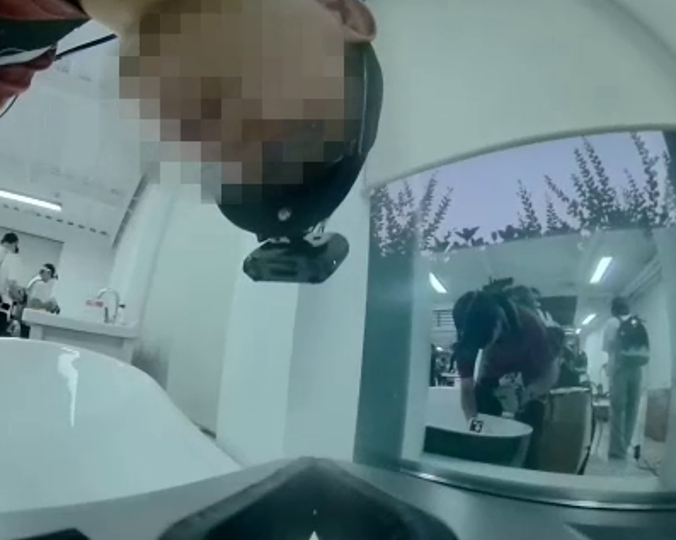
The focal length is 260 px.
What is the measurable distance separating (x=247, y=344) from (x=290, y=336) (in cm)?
10.8

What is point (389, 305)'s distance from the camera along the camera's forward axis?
2.301ft

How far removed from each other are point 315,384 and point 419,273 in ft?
1.43

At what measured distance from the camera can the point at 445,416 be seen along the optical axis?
1.965 feet

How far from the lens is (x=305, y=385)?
14.35 inches

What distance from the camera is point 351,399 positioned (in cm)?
45.3

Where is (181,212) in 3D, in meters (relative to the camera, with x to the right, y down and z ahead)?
(-1.030, -0.424, 1.581)

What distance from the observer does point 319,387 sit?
1.268 ft

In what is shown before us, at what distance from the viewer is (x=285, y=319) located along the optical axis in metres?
0.38

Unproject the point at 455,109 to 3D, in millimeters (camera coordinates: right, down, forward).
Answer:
(245, -346, 503)

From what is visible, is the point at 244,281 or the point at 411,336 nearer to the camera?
the point at 244,281

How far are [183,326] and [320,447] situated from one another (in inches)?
36.60

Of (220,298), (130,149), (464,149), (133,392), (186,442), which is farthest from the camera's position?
(130,149)

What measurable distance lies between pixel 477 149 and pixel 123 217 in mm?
4451

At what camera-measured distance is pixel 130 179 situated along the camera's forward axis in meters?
2.71

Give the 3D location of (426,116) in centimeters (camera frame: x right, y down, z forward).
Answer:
(19.5, -34.6, 54.5)

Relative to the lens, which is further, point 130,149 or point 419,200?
point 130,149

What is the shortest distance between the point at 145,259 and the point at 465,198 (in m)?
1.94

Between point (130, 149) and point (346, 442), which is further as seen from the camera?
point (130, 149)

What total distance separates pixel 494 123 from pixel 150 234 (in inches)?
80.85

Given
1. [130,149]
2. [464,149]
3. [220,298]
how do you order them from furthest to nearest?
[130,149]
[220,298]
[464,149]

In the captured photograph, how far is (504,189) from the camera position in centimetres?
54.8

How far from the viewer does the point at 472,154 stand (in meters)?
0.45
